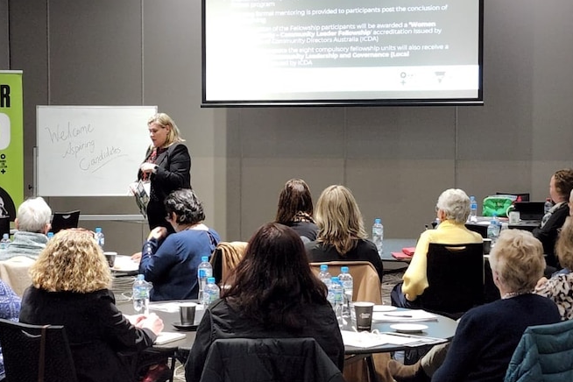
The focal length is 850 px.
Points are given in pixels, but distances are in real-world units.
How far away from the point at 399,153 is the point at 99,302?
6.38 m

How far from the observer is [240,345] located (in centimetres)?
241

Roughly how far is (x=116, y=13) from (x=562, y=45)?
186 inches

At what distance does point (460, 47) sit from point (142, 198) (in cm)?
355

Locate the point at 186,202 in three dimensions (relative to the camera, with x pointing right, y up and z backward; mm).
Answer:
(-517, -61, -4340)

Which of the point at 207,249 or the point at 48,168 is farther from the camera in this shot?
the point at 48,168

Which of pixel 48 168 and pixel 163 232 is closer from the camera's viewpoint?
pixel 163 232

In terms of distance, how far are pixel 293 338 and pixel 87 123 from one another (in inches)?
254

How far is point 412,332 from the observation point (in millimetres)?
3374

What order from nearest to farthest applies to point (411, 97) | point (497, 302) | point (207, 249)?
point (497, 302)
point (207, 249)
point (411, 97)

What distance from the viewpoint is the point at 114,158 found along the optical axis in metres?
8.50

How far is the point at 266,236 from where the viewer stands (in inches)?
103

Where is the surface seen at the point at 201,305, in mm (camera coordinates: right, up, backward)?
(-397, -531, -3914)

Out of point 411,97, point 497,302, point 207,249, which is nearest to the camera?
point 497,302

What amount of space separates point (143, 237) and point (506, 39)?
4.42 m

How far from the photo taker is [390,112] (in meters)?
8.89

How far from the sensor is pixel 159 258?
4161 mm

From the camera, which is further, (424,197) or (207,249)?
(424,197)

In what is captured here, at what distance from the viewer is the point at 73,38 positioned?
30.6 ft

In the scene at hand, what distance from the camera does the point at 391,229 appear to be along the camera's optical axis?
352 inches

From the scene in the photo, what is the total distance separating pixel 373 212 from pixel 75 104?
11.5 feet

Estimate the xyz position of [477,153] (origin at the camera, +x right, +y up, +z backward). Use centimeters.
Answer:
(196, 38, -879)

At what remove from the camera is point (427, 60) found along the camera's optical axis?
8222 mm
